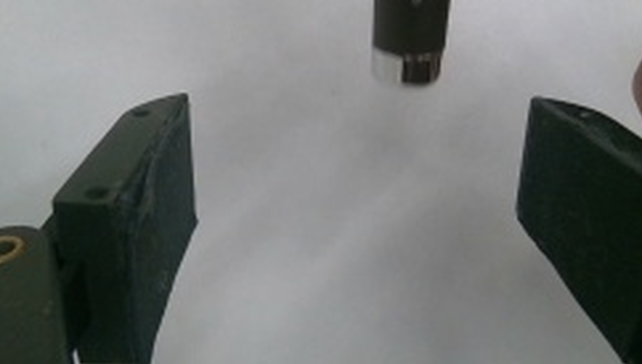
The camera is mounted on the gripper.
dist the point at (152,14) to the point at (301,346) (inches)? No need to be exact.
5 in
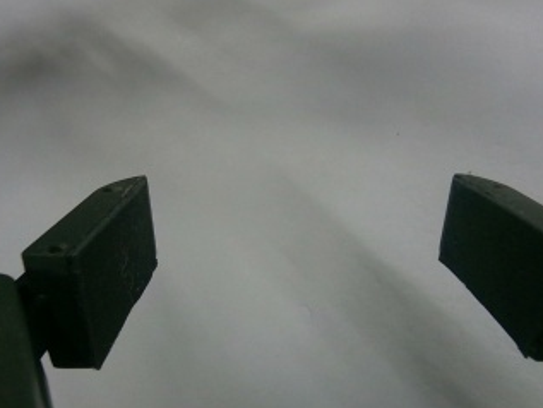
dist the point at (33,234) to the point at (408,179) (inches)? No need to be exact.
8 in
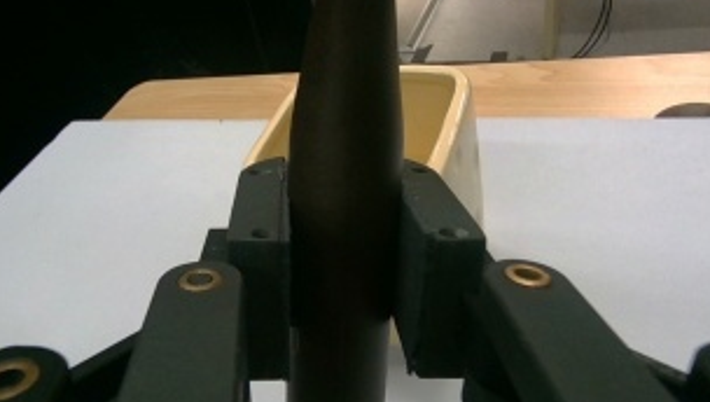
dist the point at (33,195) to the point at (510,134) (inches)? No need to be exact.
16 in
